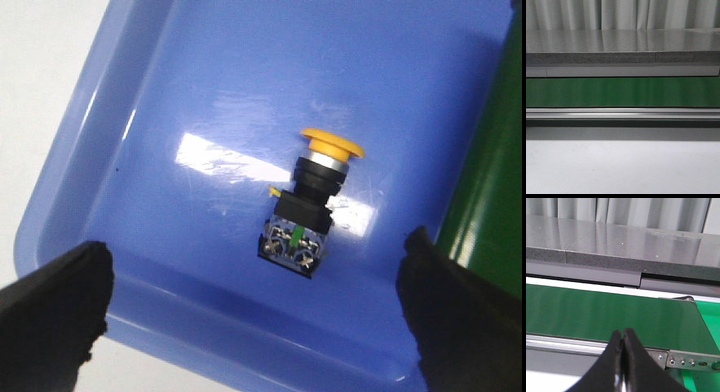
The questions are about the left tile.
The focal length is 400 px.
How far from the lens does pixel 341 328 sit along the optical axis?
24.3cm

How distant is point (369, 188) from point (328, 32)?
0.100 m

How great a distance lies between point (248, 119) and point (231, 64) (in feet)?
0.119

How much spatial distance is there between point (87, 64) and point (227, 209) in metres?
0.112

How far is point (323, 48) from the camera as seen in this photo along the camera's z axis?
25.0 centimetres

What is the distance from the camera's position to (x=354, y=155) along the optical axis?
0.226 metres

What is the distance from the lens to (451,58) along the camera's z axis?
0.246 metres

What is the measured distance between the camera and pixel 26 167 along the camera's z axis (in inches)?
9.78

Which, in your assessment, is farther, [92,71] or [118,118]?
[118,118]

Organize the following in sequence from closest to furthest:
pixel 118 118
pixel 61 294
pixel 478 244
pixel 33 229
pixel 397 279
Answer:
pixel 61 294
pixel 397 279
pixel 478 244
pixel 33 229
pixel 118 118

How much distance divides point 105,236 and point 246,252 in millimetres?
87

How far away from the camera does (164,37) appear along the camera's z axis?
0.253m

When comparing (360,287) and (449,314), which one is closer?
(449,314)

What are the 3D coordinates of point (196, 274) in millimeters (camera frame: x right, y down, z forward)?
(-40, 59, 246)

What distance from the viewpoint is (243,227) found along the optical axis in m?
0.245

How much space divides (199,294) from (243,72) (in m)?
0.140

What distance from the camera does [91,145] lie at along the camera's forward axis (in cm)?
22.8

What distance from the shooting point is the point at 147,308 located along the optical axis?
0.757ft

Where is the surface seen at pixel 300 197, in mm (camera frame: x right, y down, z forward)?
(21, 11, 219)

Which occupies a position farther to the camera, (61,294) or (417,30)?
(417,30)

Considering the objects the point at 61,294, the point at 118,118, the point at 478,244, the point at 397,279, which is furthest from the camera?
the point at 118,118

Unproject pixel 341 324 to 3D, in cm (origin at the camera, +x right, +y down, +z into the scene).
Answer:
(4.8, 8.9, 24.3)

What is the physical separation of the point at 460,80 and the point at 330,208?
11.1 cm
